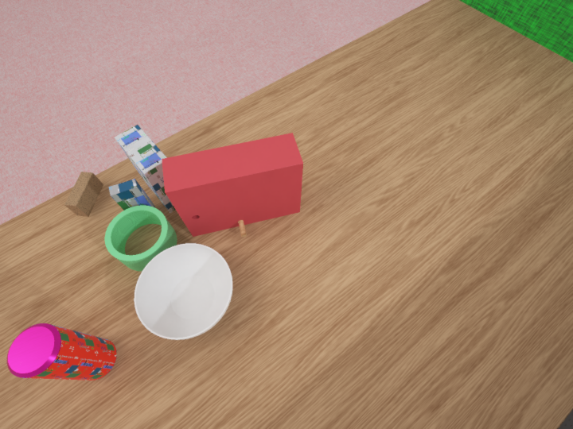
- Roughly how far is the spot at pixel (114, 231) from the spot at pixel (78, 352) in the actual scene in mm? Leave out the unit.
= 189
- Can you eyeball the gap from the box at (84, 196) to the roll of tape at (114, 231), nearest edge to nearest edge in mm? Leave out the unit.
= 78
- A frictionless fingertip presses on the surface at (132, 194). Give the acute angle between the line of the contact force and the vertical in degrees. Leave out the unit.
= 90
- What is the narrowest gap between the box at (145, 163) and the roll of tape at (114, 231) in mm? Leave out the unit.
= 17
